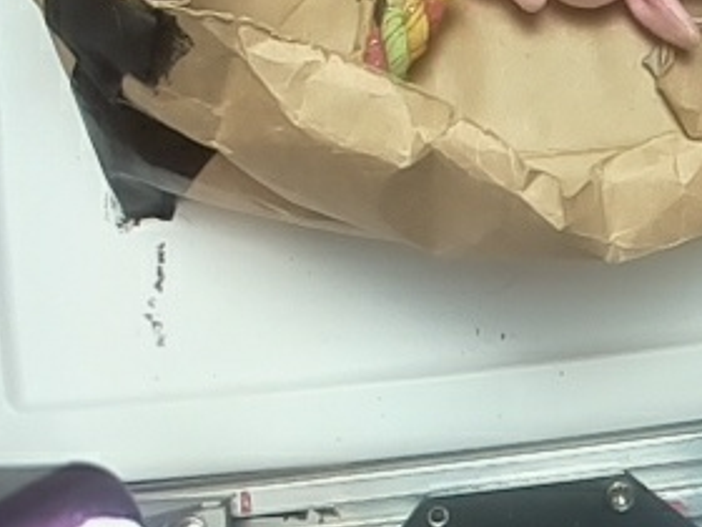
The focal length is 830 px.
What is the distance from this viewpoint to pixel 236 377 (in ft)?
0.98

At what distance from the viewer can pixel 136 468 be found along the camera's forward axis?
0.992 ft

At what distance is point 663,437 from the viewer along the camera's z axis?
0.909 feet

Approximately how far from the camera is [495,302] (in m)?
0.29

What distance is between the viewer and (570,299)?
283 millimetres

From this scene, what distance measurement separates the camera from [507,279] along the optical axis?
0.29 meters

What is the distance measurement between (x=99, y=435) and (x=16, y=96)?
0.13 metres

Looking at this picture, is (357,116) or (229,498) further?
(229,498)

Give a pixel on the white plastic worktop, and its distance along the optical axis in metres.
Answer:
(507,340), 0.285 metres

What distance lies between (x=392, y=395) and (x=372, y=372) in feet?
0.03

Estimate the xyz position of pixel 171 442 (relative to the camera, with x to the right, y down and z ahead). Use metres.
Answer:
(-0.063, 0.063, 0.301)

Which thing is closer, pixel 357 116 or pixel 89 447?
pixel 357 116

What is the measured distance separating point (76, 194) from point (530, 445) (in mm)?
186

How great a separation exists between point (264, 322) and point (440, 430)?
7.2 centimetres

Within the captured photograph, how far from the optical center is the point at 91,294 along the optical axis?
308 mm

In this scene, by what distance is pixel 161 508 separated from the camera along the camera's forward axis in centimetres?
29.7

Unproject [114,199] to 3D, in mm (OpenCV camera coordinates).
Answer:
(-86, -23, 308)
